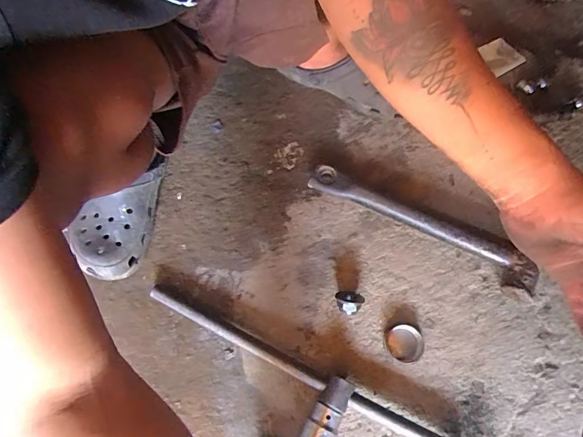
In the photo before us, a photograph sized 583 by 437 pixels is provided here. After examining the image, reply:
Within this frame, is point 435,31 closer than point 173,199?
Yes

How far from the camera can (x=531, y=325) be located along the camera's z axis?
0.562 meters

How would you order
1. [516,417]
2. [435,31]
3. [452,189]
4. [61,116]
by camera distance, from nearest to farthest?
[61,116] → [435,31] → [516,417] → [452,189]

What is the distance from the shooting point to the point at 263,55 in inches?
19.77

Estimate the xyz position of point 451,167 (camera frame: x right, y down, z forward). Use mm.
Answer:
(254, -81, 644)

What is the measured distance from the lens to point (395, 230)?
607 mm

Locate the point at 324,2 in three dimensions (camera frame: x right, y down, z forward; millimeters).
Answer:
(28, -185, 347)

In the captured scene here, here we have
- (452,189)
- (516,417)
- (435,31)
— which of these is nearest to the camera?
(435,31)

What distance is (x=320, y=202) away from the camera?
24.71 inches

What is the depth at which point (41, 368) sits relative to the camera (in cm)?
19.8

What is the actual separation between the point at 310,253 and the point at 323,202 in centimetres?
8.4

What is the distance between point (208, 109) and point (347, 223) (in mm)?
300

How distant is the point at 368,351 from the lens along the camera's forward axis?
1.817ft

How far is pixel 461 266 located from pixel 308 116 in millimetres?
336

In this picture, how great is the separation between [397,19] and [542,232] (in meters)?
0.186

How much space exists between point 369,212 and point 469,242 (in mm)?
147

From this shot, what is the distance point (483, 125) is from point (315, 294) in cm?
35.8

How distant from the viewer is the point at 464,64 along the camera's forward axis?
0.960ft

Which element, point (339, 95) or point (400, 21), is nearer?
point (400, 21)

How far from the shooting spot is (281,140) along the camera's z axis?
0.666m

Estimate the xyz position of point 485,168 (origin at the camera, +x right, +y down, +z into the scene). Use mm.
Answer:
(142, -37, 297)

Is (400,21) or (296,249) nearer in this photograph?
(400,21)

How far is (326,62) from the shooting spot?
0.610 meters
